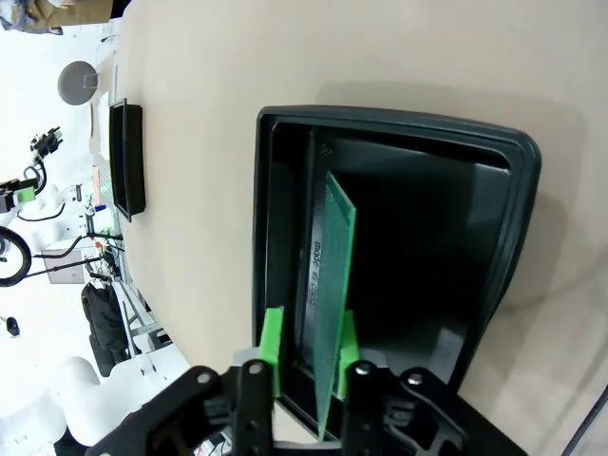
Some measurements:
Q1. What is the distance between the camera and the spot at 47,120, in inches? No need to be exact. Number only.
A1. 89

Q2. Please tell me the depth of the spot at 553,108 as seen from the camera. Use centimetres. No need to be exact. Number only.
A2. 9

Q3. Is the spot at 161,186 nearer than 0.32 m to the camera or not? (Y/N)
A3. N

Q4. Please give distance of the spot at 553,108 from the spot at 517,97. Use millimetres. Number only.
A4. 15

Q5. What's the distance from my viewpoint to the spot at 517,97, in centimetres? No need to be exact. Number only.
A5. 10

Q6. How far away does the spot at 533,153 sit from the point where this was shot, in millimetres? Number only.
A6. 80

